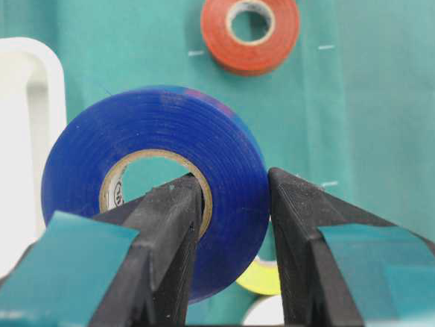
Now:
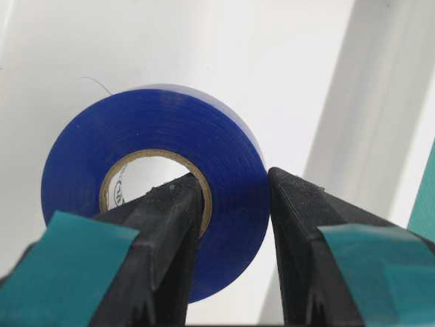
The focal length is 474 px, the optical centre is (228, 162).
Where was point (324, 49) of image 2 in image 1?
[22, 146]
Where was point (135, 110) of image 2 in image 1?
moved
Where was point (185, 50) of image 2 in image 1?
out of view
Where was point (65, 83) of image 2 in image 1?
out of view
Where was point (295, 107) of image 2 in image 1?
[17, 183]
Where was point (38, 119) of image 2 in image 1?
out of view
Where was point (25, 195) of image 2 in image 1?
out of view
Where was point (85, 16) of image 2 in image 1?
out of view
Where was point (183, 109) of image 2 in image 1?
moved
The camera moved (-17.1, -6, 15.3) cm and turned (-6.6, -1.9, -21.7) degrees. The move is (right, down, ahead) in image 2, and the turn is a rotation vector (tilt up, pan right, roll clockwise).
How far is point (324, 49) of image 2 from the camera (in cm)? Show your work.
Same point in image 1: (22, 146)
Lens distortion: small
Without the rotation = (22, 146) rotated by (6.6, 1.9, 21.7) degrees = (67, 20)
Disparity in x = 67 - 324 = -257 px
Pixels from centre = 67 - 228 = -161 px
Depth = (focal length * move right - pixels from centre * move ahead) / disparity = (474 * (-17.1) - (-161) * 15.3) / (-257) = (-8105.4 - (-2463.3)) / (-257) = -5642.1 / (-257) = 22.0 cm
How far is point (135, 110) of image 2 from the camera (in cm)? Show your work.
Same point in image 1: it moved, so can't triangulate
Depth: about 12.5 cm
